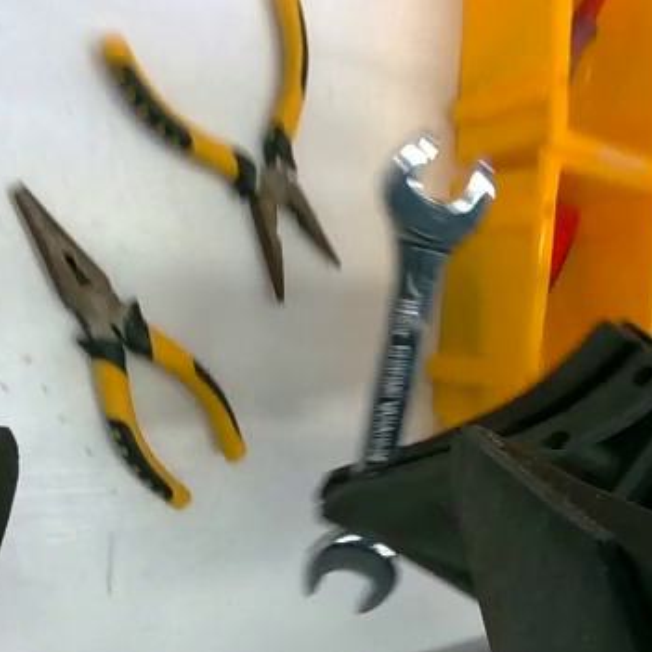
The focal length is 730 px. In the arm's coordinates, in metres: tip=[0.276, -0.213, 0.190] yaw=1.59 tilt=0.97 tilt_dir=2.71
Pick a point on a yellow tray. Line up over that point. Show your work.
Yellow tray: pixel (506, 130)
Where the gripper would land: (10, 383)
Offset right in the picture ~ 0.258 m
Offset up in the picture ~ 0.131 m
Picture right, in the arm's axes = (cos(yaw), sin(yaw)) = (cos(1.59), sin(1.59)) = (-0.019, 1.000)
Picture up, in the arm's axes = (-sin(yaw), cos(yaw)) = (-1.000, -0.019)
Move = offset right * picture right + offset up * picture up = 0.258 * (-0.019, 1.000) + 0.131 * (-1.000, -0.019) = (-0.136, 0.256) m
Goal = tip + move = (0.276, -0.213) + (-0.136, 0.256) = (0.140, 0.043) m
Length of the move = sqrt((-0.136)**2 + 0.256**2) = 0.290 m
Lined up to begin with (within 0.02 m)? 0.290 >= 0.02, so no
